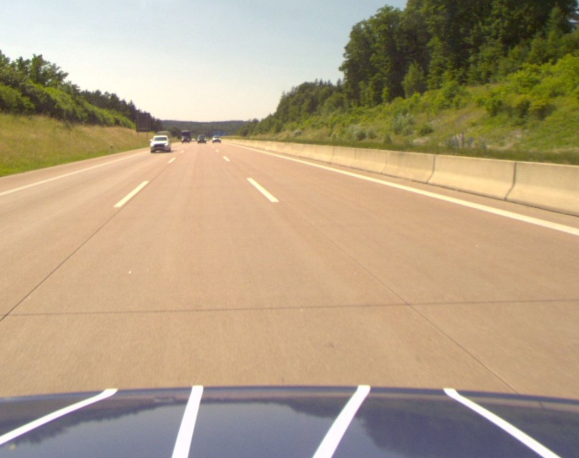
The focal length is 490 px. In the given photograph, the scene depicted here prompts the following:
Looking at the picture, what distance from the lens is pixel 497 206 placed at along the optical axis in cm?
1127

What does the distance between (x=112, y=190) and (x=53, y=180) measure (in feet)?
15.5

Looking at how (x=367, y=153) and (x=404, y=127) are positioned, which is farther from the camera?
(x=404, y=127)

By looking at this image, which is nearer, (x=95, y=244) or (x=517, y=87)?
(x=95, y=244)

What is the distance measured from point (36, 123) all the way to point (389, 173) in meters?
42.8

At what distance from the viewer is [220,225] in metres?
9.04

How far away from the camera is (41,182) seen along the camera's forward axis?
17.3m

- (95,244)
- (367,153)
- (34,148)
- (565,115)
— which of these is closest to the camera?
(95,244)

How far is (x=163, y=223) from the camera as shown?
9.14 meters

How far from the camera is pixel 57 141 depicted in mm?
40371

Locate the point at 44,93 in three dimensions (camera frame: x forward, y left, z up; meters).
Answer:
(55.43, 30.98, 16.60)

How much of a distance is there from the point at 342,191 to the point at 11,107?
140ft

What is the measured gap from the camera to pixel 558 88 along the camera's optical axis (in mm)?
58176

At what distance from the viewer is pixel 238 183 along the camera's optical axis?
16113 millimetres

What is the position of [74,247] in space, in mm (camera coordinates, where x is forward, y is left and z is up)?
(7182, 3323, -301)

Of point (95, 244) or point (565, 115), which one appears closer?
point (95, 244)

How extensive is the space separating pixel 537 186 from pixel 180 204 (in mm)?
7342

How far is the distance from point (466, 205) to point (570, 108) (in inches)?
1830

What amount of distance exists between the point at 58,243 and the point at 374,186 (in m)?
9.66

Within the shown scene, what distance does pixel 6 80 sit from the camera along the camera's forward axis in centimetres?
5014

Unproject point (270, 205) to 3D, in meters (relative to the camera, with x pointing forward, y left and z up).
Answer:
(11.33, 0.55, 0.57)

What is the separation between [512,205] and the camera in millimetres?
10908

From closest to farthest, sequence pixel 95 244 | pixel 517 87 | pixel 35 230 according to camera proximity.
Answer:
pixel 95 244
pixel 35 230
pixel 517 87
